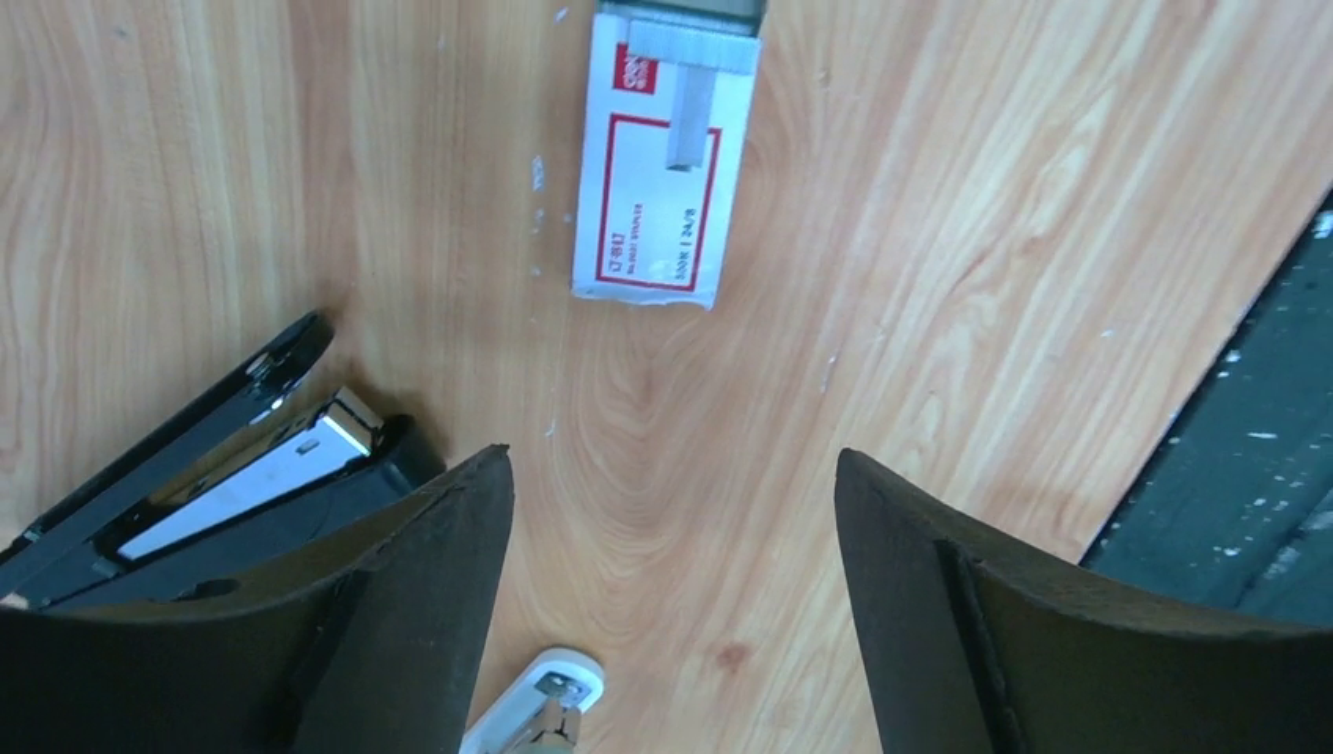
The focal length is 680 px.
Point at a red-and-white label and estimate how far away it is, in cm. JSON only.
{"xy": [654, 211], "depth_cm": 17.1}
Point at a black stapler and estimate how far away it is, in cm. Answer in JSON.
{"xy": [154, 530], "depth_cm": 20.4}
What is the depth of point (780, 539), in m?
0.242
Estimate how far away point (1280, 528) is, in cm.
23.9
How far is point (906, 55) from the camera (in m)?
0.165
